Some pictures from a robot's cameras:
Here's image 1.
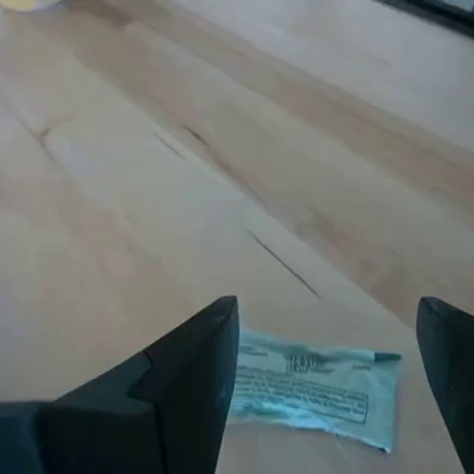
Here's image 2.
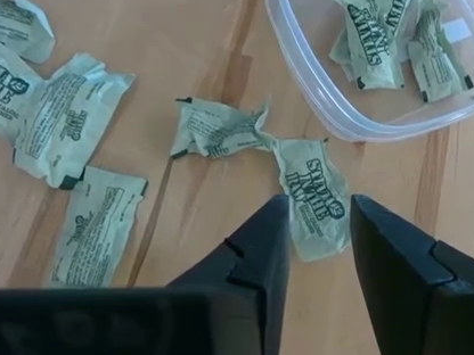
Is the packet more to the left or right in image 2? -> right
